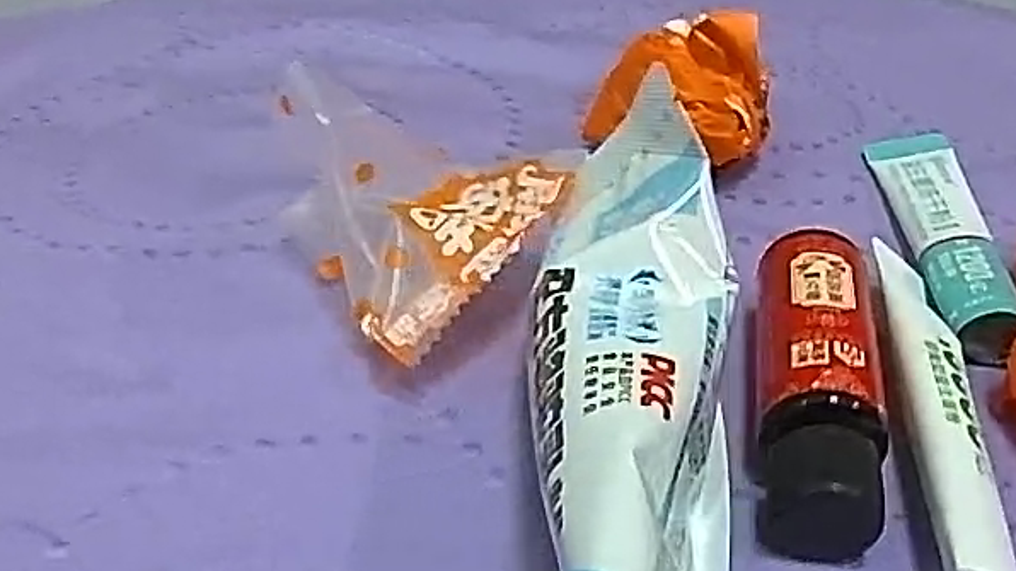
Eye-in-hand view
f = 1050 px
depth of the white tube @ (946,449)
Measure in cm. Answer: Looks like 17.7cm.
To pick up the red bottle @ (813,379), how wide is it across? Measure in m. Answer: Something like 0.023m.
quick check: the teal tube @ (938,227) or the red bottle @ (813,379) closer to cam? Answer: The red bottle, it seems.
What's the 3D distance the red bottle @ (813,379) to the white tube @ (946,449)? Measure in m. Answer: Around 0.027m, point to point.
